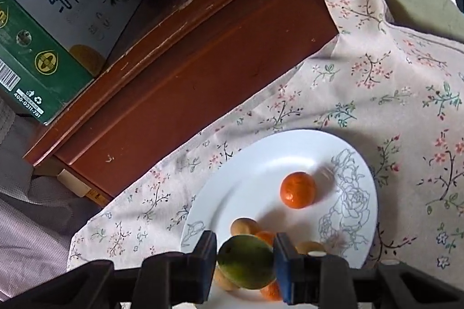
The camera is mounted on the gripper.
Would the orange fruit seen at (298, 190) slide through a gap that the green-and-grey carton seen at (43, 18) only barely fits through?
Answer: yes
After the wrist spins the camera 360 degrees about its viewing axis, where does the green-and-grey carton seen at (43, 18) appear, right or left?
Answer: left
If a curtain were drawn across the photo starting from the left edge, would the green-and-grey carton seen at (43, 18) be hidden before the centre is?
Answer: yes
